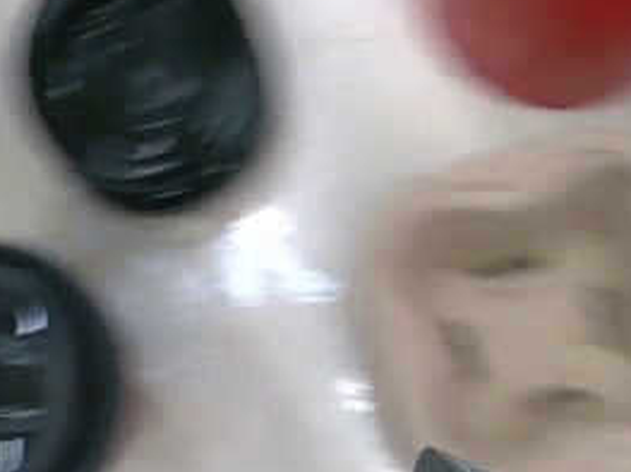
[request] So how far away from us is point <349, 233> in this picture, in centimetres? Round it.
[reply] 36 cm.
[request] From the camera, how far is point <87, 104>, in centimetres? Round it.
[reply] 35 cm.
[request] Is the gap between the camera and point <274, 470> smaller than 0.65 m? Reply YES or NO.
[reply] YES.
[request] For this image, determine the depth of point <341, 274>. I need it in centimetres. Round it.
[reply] 36 cm.
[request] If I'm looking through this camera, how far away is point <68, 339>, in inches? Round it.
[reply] 10 in.
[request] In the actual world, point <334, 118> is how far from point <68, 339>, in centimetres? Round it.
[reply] 16 cm.
